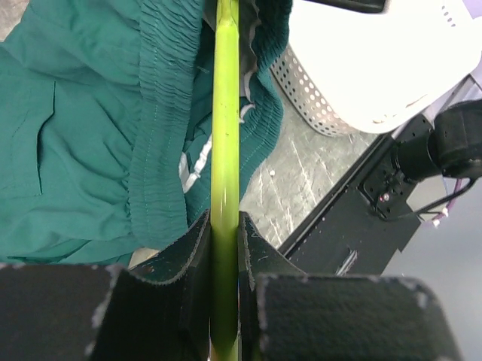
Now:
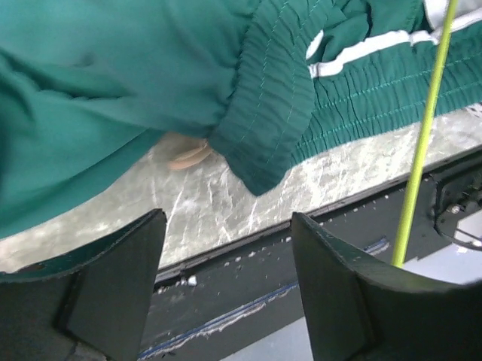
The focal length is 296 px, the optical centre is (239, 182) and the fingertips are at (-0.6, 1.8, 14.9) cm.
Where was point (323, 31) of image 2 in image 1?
[184, 152]
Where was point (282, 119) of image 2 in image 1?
[166, 210]
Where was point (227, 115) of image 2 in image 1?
[132, 224]
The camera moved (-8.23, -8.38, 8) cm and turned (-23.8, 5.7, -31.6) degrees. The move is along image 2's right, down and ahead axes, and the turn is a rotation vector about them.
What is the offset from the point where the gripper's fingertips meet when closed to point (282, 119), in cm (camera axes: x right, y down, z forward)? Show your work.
In image 1: (166, 210)
Lens distortion: small
Corrected for the turn = (166, 210) rotated by (23.8, -5.7, 31.6) degrees = (159, 31)
Shift in x = 159 - 282 = -123 px
Pixels from centre = 159 - 239 = -80 px
Depth = (focal length * move right - pixels from centre * move ahead) / shift = (296 * (-8.23) - (-80) * 8) / (-123) = (-2436.08 - (-640)) / (-123) = -1796.08 / (-123) = 14.6 cm
Right of the camera = (x - centre x) * depth / focal length = (282 - 239) * 14.6 / 296 = 2.1 cm
Down from the camera = (y - centre y) * depth / focal length = (119 - 182) * 14.6 / 296 = -3.1 cm
Offset = (right, down, depth) - fingertips = (2.1, -3.1, 14.6) - (-0.6, 1.8, 14.9) = (2.7, -4.9, -0.3) cm
If I closed now, would that point be between the fingertips? no
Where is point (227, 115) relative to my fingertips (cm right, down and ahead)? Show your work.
In image 1: (132, 224)
Lens distortion: small
Corrected for the turn = (132, 224) rotated by (23.8, -5.7, 31.6) degrees = (118, 24)
Shift in x = 118 - 227 = -109 px
Pixels from centre = 118 - 239 = -121 px
Depth = (focal length * move right - pixels from centre * move ahead) / shift = (296 * (-8.23) - (-121) * 8) / (-109) = (-2436.08 - (-968)) / (-109) = -1468.08 / (-109) = 13.5 cm
Right of the camera = (x - centre x) * depth / focal length = (227 - 239) * 13.5 / 296 = -0.5 cm
Down from the camera = (y - centre y) * depth / focal length = (115 - 182) * 13.5 / 296 = -3.1 cm
Offset = (right, down, depth) - fingertips = (-0.5, -3.1, 13.5) - (-0.6, 1.8, 14.9) = (0.1, -4.9, -1.4) cm
If I closed now, would that point be between the fingertips? no
